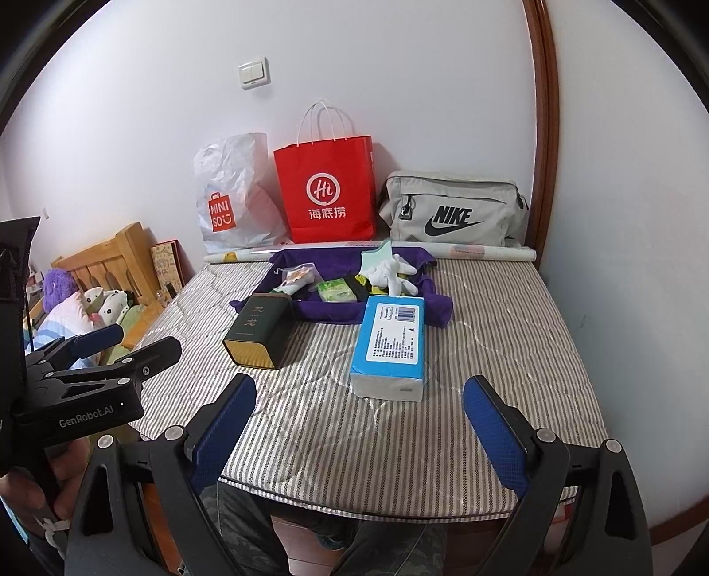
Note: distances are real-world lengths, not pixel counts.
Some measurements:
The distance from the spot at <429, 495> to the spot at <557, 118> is 86.9 cm.
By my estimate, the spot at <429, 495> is 24.5 cm from the camera.
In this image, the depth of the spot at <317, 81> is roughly 54.8 cm.
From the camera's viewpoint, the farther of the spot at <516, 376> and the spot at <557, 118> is the spot at <557, 118>.
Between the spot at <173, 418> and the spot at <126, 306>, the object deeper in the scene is the spot at <126, 306>.
